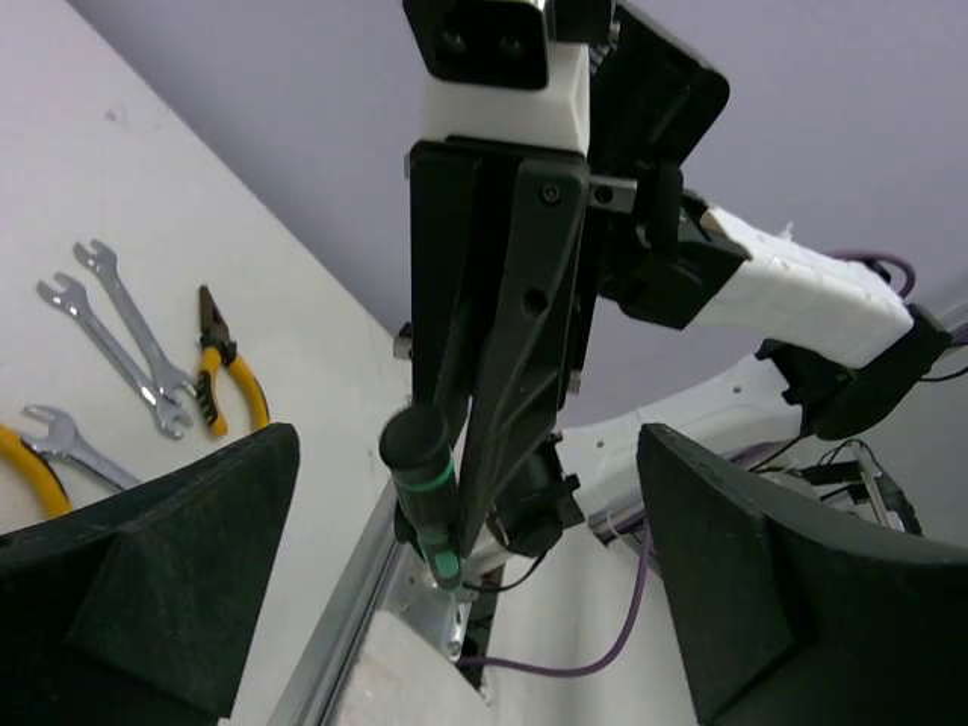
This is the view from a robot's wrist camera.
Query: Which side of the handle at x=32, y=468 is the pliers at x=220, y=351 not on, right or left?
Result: left
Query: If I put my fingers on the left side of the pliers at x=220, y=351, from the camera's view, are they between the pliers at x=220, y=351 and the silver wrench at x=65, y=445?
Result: yes
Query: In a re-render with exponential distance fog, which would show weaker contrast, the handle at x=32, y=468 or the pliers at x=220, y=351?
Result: the pliers
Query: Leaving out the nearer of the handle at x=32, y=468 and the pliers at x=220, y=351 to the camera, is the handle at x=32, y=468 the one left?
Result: no
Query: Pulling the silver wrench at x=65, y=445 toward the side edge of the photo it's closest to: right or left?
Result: left
